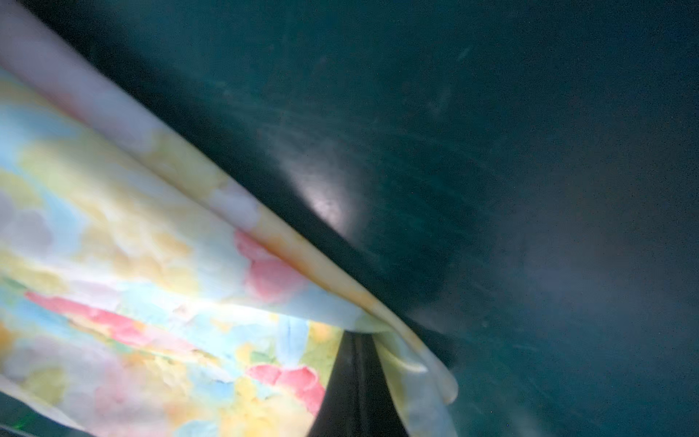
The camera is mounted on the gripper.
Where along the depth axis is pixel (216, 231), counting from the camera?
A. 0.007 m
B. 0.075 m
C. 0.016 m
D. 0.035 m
B
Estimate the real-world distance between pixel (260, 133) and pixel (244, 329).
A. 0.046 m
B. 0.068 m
B
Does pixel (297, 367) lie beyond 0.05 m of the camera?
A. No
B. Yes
B
